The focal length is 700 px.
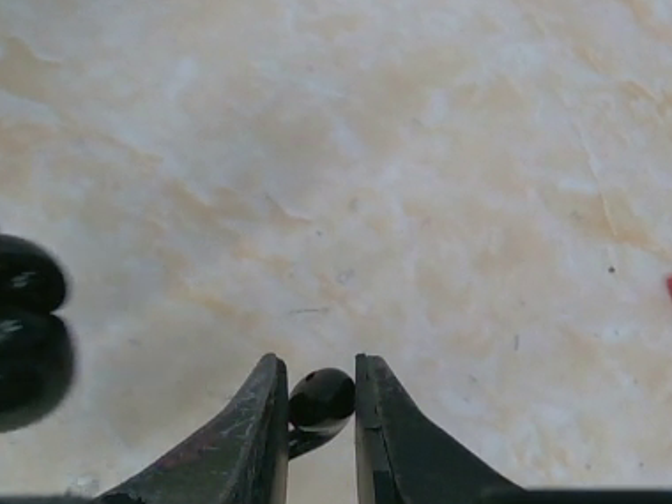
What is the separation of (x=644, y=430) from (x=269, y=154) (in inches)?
9.11

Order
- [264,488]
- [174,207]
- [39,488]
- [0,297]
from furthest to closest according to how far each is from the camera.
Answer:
[174,207]
[39,488]
[0,297]
[264,488]

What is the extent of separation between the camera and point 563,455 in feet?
1.061

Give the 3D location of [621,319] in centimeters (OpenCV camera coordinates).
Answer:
(14.8, 3.5, 35.5)

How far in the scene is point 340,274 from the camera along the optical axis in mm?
337

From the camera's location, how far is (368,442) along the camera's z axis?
9.6 centimetres

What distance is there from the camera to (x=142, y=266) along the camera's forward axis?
0.321 meters

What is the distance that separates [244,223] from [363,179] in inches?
2.59

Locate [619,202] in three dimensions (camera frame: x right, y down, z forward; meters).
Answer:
(0.157, -0.027, 0.381)

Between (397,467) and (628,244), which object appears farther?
(628,244)

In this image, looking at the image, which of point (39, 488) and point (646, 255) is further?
point (646, 255)

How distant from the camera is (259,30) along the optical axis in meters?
0.379

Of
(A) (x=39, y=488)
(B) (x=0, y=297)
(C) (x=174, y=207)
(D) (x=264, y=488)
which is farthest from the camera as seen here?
(C) (x=174, y=207)

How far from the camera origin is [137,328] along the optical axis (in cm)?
31.1

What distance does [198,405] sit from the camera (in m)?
0.303

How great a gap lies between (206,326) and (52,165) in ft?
0.352

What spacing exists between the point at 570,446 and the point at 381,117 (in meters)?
0.192

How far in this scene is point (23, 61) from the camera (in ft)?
1.142

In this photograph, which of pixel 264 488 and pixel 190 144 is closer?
pixel 264 488

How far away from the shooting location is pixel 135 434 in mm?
294

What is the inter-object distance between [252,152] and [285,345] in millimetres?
100

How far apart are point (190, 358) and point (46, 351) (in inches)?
5.33

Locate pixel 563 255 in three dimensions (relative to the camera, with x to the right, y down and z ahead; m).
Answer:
(0.119, 0.002, 0.362)
